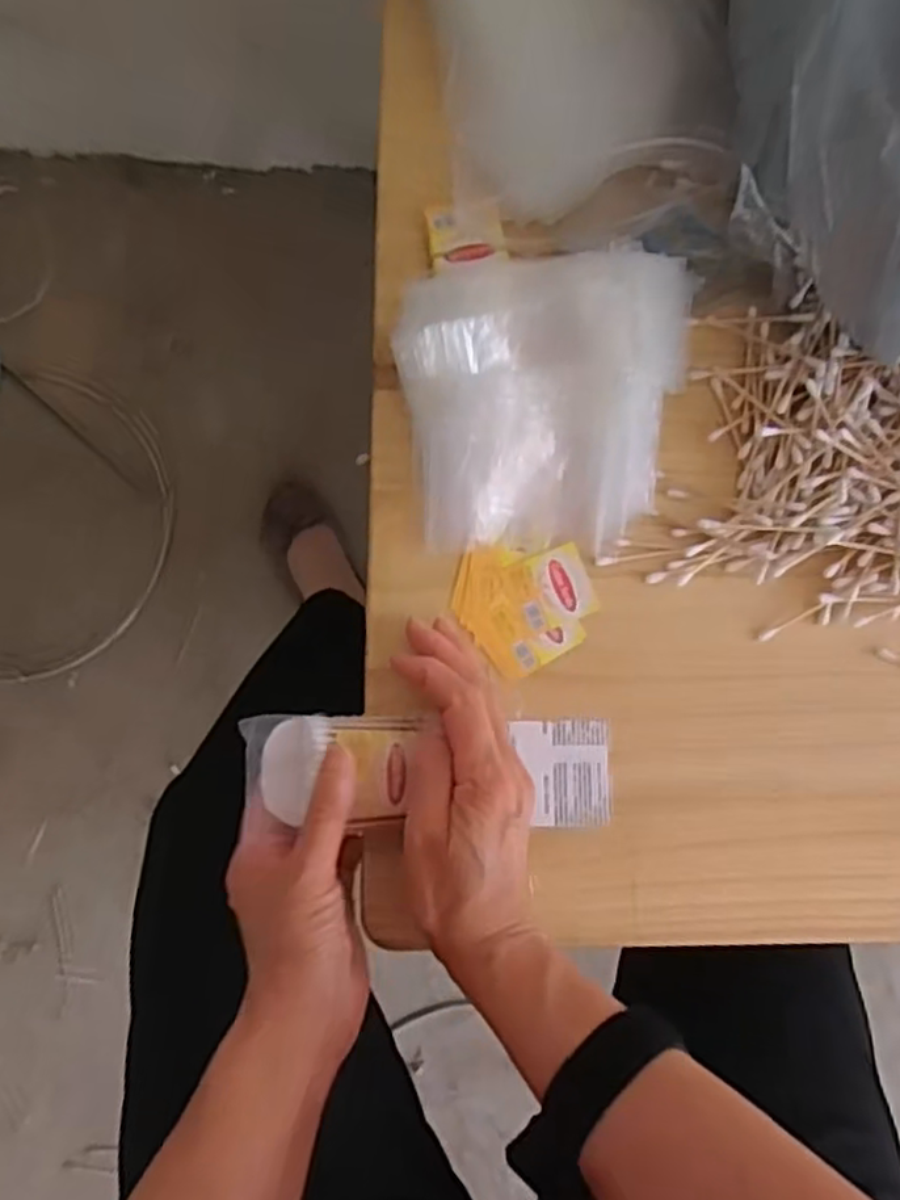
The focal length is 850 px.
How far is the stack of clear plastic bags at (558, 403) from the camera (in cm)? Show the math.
Opposite edges: (589, 251), (589, 556)
True span ≈ 15.6 cm
Span in the image = 556 − 251 = 305 px
Distance from the camera = focal length × true span / span in the image = 850 × 15.6 / 305 = 43.5 cm
